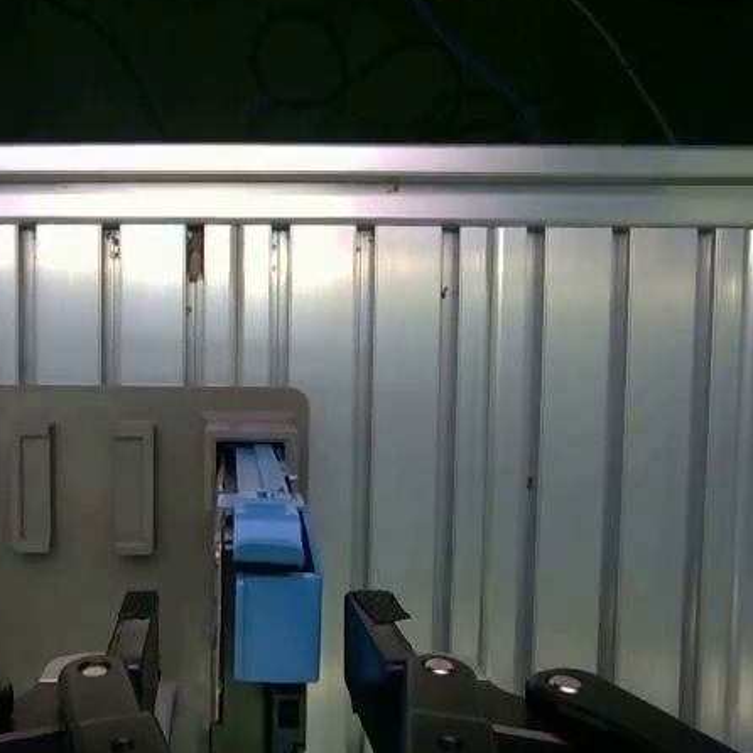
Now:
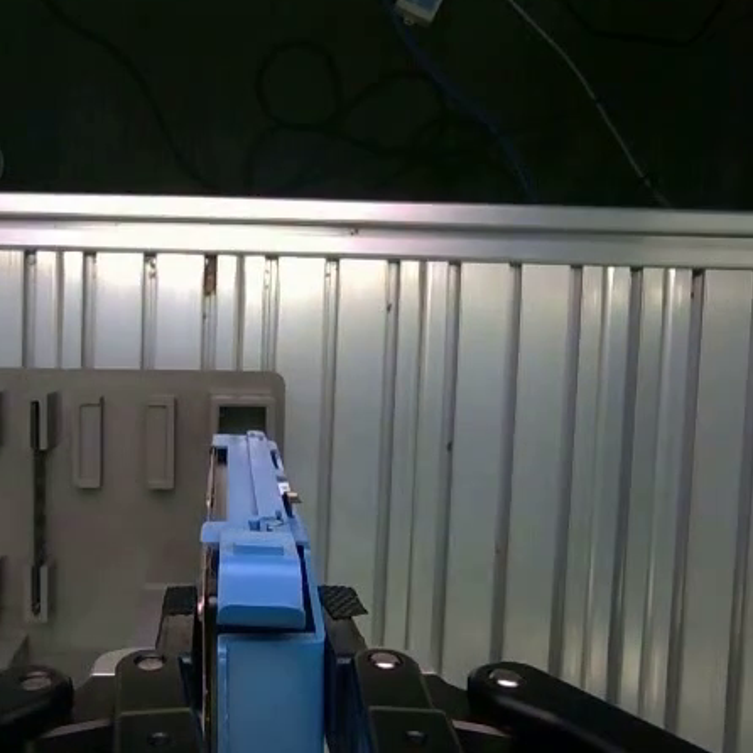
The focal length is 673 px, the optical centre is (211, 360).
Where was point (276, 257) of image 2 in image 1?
[286, 226]
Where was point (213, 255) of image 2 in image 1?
[199, 225]
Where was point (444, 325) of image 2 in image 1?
[523, 315]
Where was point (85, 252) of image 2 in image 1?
[20, 225]
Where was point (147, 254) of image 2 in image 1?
[107, 225]
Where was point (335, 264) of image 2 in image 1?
[368, 234]
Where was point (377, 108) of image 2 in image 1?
[385, 81]
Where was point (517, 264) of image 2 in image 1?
[623, 228]
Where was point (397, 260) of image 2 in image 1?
[455, 227]
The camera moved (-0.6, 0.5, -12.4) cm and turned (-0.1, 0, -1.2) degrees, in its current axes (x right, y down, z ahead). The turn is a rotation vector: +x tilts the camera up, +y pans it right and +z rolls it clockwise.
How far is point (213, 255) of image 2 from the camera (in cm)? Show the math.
Match in image 1: (199, 225)
Lens distortion: small
With the camera's turn undone = (199, 225) rotated by (0.1, 0, 1.2) degrees = (202, 224)
Disparity in y = 224 - 255 = -31 px
Pixels from centre = 224 - 360 = -136 px
Depth = (focal length · move down - pixels from centre · move ahead) / disparity = (673 · 0.5 - (-136) · (-12.4)) / (-31) = (336.5 - 1686.4) / (-31) = -1349.9 / (-31) = 43.5 cm
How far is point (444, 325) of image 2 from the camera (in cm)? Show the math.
Match in image 1: (523, 315)
Lens distortion: small
With the camera's turn undone = (523, 315) rotated by (0.1, 0, 1.2) degrees = (524, 320)
Disparity in x = 524 - 444 = 80 px
Pixels from centre = 524 - 211 = 313 px
Depth = (focal length · move right - pixels from centre · move ahead) / disparity = (673 · (-0.6) - 313 · (-12.4)) / 80 = (-403.8 - (-3881.2)) / 80 = 3477.4 / 80 = 43.5 cm
